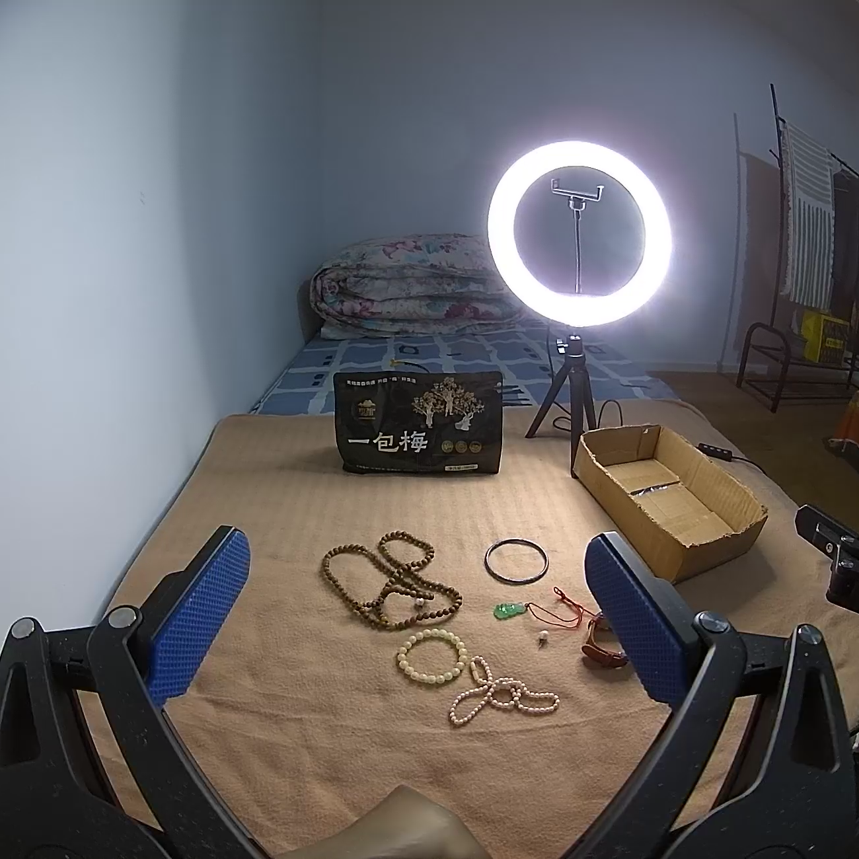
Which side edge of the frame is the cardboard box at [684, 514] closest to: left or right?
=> Right.
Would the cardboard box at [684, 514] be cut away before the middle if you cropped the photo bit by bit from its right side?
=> Yes.
